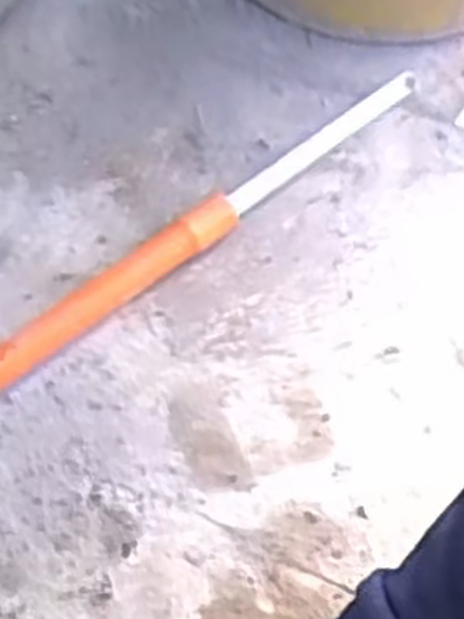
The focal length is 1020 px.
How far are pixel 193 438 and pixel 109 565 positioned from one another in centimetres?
10.0

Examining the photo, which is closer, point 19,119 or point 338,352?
point 338,352

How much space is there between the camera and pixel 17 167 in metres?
0.75

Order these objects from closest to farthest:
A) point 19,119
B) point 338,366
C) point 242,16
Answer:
1. point 338,366
2. point 19,119
3. point 242,16

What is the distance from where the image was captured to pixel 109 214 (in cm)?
73.6

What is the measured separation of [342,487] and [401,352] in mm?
112

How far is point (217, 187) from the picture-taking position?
2.473 feet

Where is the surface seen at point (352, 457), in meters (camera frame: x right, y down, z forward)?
(0.075, 0.093, 0.644)

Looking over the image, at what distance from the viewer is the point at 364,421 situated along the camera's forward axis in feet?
2.18

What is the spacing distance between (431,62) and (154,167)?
0.24 metres

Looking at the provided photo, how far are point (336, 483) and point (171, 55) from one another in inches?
14.79

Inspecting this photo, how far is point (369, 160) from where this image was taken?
787 mm

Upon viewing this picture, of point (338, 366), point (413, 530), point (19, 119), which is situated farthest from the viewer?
point (19, 119)

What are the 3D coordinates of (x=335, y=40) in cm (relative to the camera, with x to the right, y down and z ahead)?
(7.8, -20.7, 84.3)

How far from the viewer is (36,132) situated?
77.2cm

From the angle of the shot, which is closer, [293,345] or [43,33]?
[293,345]

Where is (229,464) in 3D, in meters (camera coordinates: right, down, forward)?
(-0.002, 0.096, 0.629)

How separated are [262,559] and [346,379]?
14.2cm

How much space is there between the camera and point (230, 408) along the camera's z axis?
0.66m

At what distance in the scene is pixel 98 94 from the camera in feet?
2.66

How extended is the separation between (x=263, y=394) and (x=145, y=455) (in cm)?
9.0

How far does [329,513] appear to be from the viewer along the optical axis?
2.036 ft

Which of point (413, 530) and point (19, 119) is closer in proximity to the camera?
point (413, 530)
